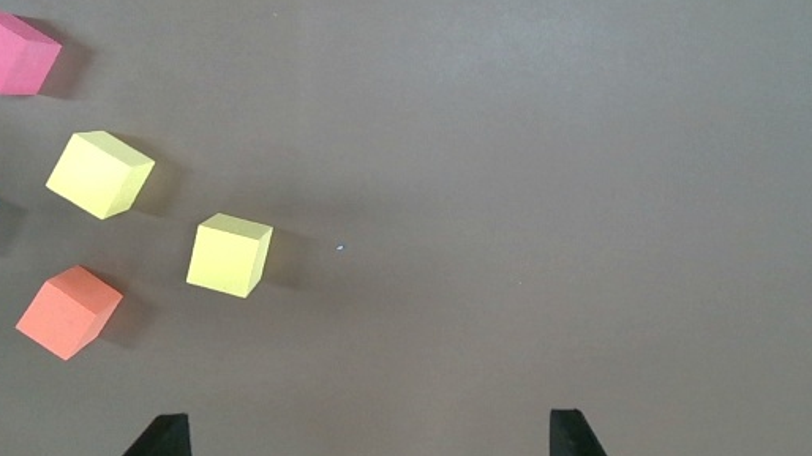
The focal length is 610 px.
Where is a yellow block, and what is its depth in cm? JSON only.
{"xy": [100, 172], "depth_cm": 58.2}
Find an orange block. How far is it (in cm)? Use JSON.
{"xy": [76, 303], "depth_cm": 60.5}
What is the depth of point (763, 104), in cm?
62.1
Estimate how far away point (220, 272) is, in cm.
59.7
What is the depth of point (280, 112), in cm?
62.9
